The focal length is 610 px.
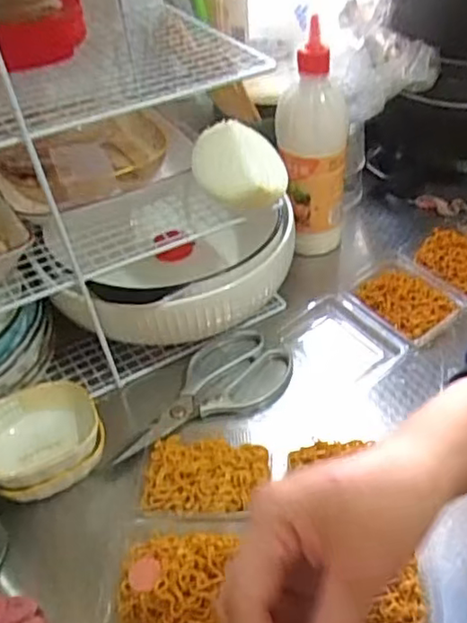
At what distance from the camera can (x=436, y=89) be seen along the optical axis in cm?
68.2

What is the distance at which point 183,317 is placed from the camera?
0.534 meters

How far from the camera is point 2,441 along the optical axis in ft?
1.676

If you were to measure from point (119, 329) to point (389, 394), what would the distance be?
247 mm

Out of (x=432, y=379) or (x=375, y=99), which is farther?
(x=375, y=99)

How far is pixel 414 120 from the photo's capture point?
29.88 inches

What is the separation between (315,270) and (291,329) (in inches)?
5.00

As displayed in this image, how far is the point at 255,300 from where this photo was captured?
22.65 inches

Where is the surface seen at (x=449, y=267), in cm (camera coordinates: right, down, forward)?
(23.6, -4.6, 64.7)

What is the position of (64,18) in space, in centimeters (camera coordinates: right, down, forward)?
(-12.2, -21.7, 52.4)

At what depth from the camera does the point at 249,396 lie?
0.556 m

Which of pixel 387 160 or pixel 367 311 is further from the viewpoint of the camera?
pixel 387 160

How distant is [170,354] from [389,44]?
1.291 ft

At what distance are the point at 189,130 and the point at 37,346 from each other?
0.913 ft

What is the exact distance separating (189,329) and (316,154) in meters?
0.249

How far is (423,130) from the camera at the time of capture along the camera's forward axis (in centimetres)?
76.6

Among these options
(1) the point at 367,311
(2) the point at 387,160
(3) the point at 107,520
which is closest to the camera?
(3) the point at 107,520

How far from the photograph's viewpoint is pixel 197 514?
0.467m

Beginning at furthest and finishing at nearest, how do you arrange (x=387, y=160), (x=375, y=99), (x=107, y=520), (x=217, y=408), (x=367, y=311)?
(x=387, y=160) > (x=375, y=99) > (x=367, y=311) > (x=217, y=408) > (x=107, y=520)

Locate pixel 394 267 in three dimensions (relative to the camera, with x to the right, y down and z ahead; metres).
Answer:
(0.178, -0.044, 0.655)

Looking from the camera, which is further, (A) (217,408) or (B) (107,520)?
(A) (217,408)

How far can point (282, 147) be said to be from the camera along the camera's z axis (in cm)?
65.5

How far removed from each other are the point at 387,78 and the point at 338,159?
0.391 feet
